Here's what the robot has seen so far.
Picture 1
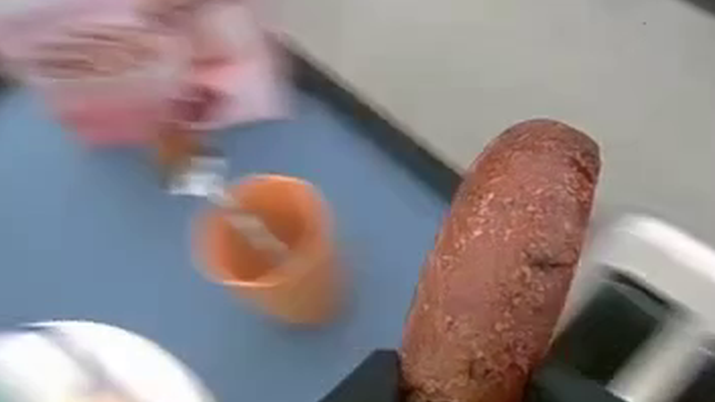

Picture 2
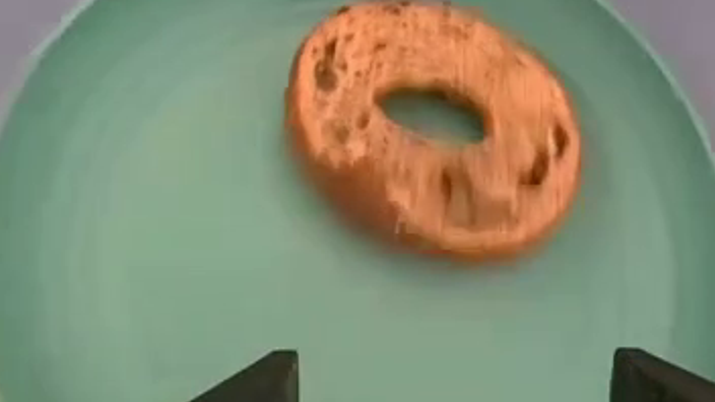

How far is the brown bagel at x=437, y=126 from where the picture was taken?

24.1 cm.

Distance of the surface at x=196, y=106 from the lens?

24.1 cm.

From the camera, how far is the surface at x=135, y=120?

23.5 cm.

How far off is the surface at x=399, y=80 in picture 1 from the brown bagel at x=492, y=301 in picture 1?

170.3 cm.

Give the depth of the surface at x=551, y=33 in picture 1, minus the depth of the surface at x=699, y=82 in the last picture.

145.3 cm.

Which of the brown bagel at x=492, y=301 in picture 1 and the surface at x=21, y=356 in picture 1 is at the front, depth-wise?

The brown bagel at x=492, y=301 in picture 1.

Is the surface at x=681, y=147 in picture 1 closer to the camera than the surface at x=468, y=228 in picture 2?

No.

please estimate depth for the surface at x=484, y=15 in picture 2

25.5 cm.

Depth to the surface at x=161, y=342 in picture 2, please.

21.9 cm.

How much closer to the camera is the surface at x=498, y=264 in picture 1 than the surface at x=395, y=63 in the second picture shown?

13.1 cm.

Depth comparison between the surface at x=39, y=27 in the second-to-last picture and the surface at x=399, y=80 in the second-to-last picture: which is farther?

The surface at x=399, y=80 in the second-to-last picture.

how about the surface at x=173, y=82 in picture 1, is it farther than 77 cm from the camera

No.

